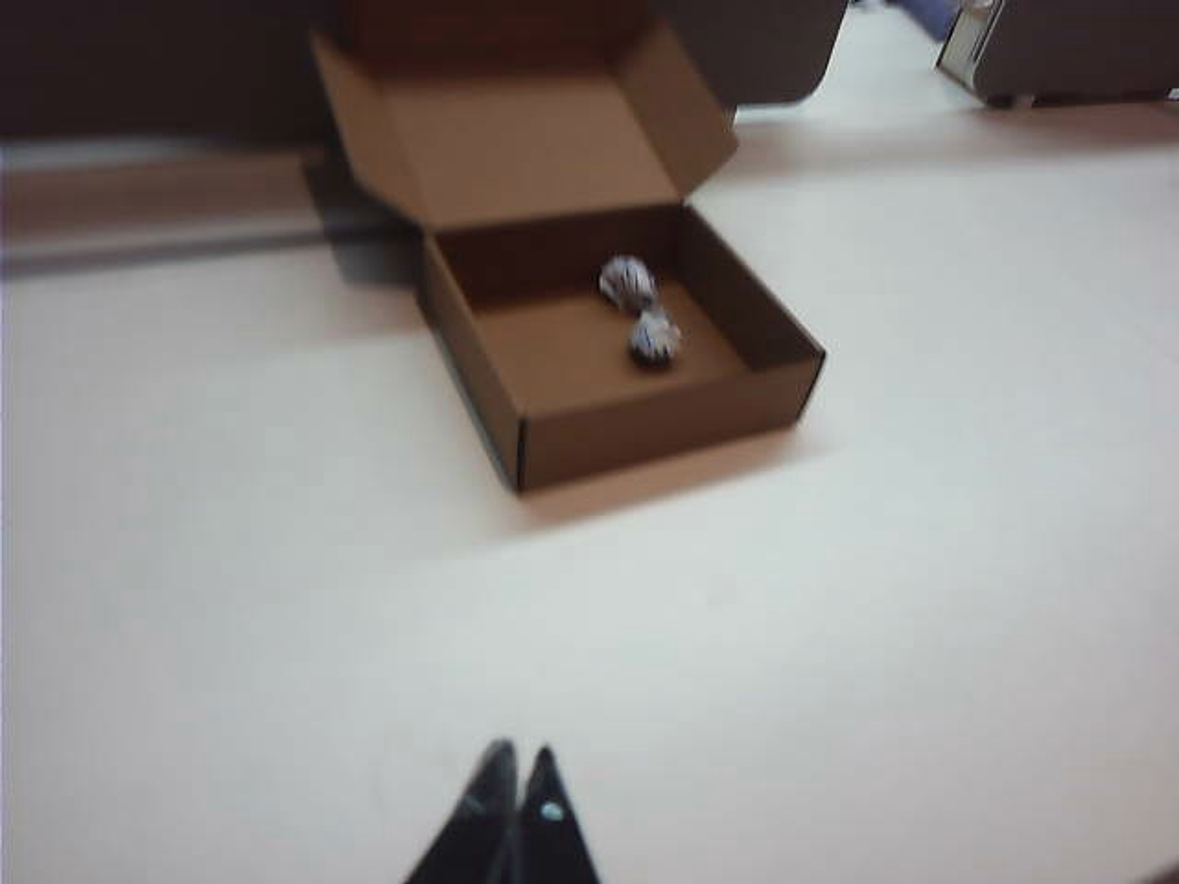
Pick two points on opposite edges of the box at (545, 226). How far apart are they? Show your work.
Real size ~ 24.7 cm
Edges: (424, 276), (733, 150)
Size in the image = sqrt((733 - 424)**2 + (276 - 150)**2) = 334 px
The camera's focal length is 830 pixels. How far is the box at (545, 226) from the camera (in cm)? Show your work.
Distance = focal length * real size / size in the image = 830 * 24.7 / 334 = 61.4 cm
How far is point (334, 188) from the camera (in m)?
0.687
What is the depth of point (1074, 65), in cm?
95.9
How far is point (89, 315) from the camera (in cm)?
54.9
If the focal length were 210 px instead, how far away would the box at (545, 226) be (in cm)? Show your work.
Distance = focal length * real size / size in the image = 210 * 24.7 / 334 = 15.5 cm
